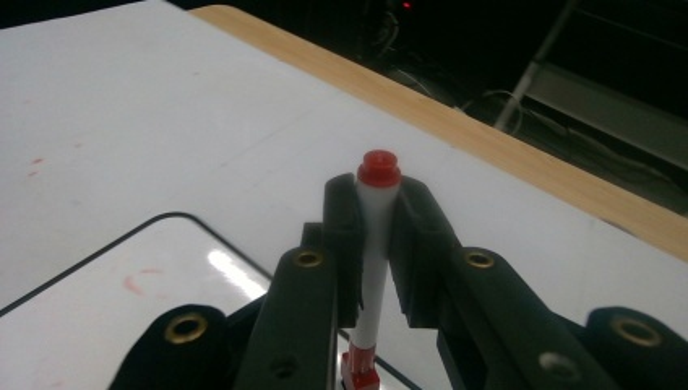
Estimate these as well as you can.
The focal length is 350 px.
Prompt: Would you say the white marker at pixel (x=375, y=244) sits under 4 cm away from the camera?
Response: no

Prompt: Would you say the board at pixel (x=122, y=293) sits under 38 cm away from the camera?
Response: yes

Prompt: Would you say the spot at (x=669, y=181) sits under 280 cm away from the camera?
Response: yes

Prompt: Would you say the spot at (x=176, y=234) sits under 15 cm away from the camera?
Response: no

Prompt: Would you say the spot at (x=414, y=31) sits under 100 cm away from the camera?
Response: no

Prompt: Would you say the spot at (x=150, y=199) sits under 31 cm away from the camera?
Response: yes

